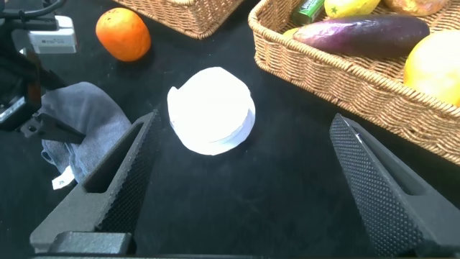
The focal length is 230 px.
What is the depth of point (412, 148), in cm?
23.7
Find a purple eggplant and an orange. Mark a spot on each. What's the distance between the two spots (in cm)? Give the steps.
Purple eggplant: at (379, 36), depth ≈ 25.0 cm
Orange: at (122, 31), depth ≈ 33.2 cm
Gap in the image plane ≈ 31.8 cm
Depth gap = 33.2 − 25.0 = 8.2 cm
Straight-line distance = √(gap in the image plane² + depth gap²) = √(31.8² + 8.2²) = 32.8 cm
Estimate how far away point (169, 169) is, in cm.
28.7
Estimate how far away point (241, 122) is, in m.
0.256
